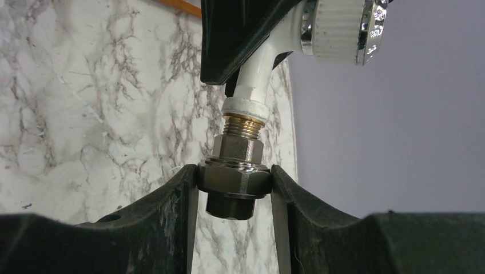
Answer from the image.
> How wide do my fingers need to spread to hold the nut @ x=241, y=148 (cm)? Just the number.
1.2
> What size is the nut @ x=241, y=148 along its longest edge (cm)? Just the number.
2.6
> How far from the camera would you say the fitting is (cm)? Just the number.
12.0
